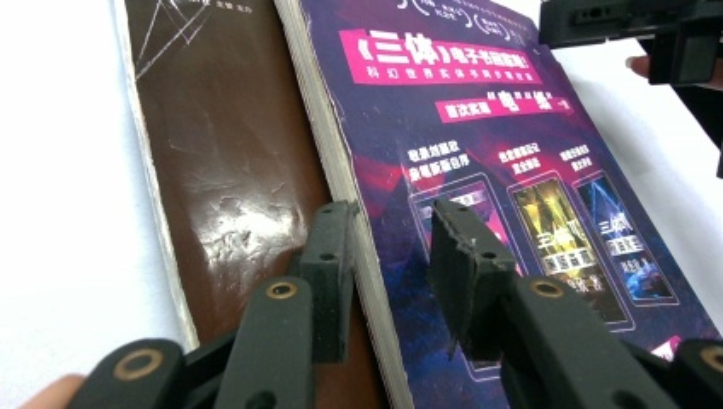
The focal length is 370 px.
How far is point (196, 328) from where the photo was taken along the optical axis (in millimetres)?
89

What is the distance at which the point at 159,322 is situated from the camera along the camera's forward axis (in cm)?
9.1

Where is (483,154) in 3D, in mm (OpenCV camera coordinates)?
(49, -20, 148)

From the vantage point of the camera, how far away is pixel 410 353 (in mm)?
90

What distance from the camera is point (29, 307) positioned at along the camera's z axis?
0.081 metres

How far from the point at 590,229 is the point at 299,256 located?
5.37 inches

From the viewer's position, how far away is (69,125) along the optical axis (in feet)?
0.326

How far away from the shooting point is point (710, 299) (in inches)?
9.28

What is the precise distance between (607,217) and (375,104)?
135mm

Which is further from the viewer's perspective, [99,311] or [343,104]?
[343,104]

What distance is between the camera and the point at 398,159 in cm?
11.3

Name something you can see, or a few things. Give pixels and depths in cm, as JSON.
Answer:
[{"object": "dark brown glossy book", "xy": [231, 154], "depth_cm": 11.4}]

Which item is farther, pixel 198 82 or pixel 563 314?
pixel 198 82

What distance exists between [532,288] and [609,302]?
4.32 inches

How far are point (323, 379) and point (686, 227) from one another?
30.1 cm

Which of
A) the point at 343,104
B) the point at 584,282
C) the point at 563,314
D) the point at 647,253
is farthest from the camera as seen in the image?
the point at 647,253

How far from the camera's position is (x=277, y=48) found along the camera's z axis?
14.2 cm

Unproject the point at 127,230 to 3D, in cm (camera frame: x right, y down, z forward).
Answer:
(-6.1, 0.7, 9.6)
